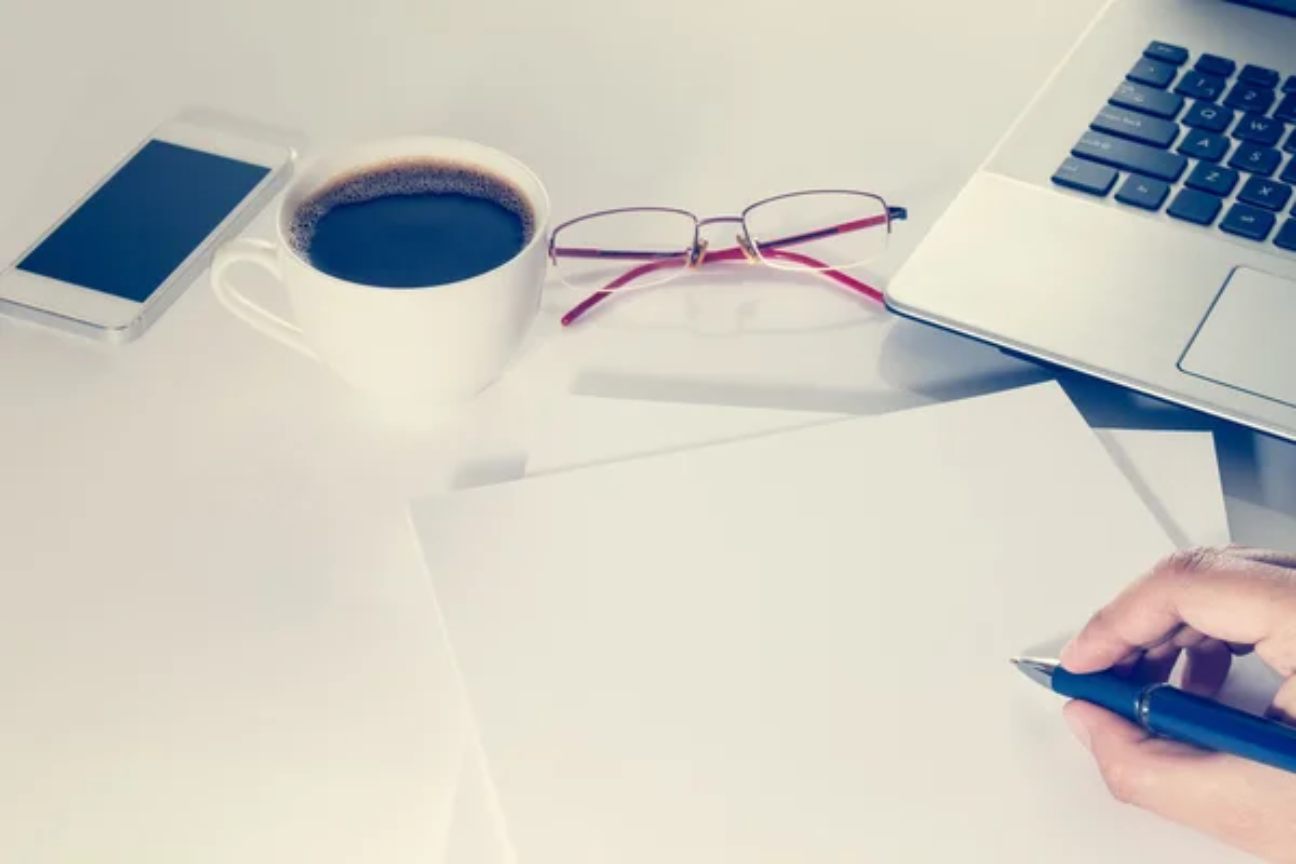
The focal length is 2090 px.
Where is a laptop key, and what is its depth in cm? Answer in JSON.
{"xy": [1130, 156], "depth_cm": 74.0}
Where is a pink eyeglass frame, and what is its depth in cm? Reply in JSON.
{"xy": [722, 255], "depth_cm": 75.1}
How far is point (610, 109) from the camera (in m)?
0.827
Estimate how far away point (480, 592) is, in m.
0.637
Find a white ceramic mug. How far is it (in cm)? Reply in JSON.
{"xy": [398, 322], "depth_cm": 65.4}
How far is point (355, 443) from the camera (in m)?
0.697
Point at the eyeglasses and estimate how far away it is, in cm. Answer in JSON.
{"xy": [757, 238], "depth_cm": 76.6}
